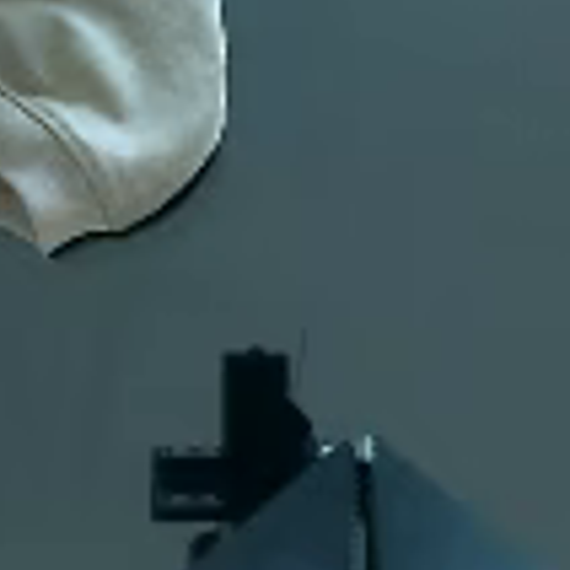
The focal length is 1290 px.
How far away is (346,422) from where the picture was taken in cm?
43.1

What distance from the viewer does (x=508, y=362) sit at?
1.420 feet

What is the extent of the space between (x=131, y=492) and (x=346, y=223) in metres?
0.12

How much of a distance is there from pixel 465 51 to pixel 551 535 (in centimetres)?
16.8

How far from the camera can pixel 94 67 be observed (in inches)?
16.84

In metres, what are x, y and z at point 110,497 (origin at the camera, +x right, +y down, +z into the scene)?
(-0.057, 0.070, 0.430)

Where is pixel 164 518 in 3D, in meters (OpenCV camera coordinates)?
(-0.040, 0.077, 0.430)

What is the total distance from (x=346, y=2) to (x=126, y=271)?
12.0cm

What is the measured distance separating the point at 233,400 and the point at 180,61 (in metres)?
0.12

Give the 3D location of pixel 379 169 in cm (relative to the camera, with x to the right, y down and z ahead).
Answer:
(3.2, -4.0, 44.1)

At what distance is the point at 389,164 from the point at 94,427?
0.437 ft

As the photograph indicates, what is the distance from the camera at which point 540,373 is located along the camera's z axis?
43.2 centimetres

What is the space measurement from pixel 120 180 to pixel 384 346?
10.4cm

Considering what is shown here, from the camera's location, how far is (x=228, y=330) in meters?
0.44

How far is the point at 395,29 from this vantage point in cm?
44.6

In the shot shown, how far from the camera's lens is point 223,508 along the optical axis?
0.43 meters

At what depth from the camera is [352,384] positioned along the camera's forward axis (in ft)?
1.42

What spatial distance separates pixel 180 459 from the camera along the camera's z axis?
431 millimetres
